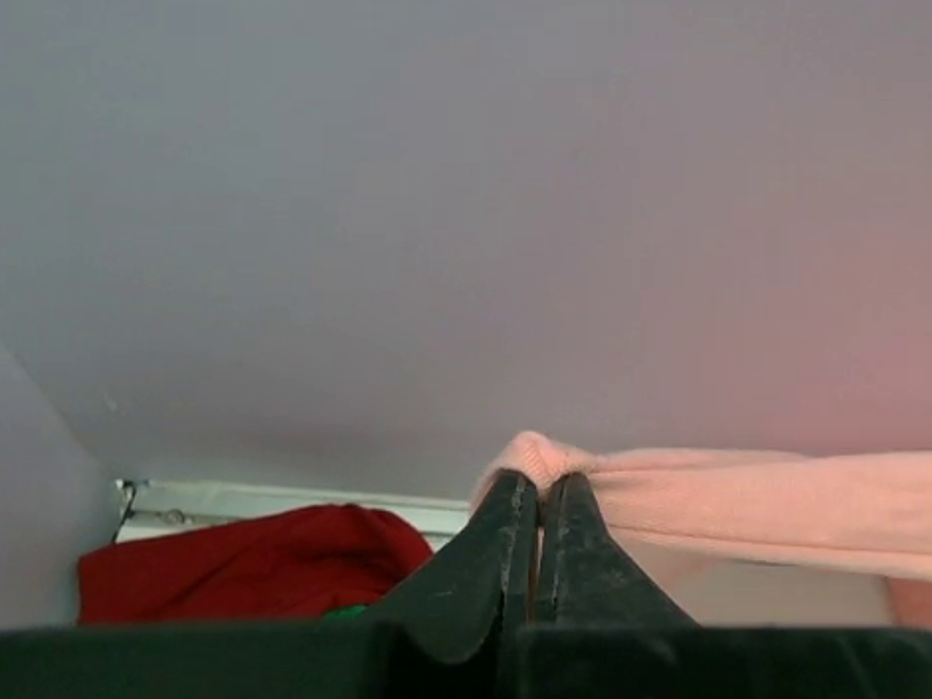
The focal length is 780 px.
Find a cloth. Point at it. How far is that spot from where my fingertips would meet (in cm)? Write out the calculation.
Where the fingertips would meet: pixel (551, 480), depth: about 14.9 cm
Cloth: pixel (313, 561), depth: about 56.5 cm
Forward = object depth - fingertip depth = 56.5 - 14.9 = 41.6 cm
Right of the fingertips: about -19.0 cm
Down from the fingertips: about 10.5 cm
Distance = sqrt(forward^2 + right^2 + down^2) = sqrt(41.6^2 + (-19.0)^2 + 10.5^2) = 46.9 cm
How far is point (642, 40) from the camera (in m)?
0.311
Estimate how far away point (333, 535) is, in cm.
56.9
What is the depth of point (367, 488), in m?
0.627
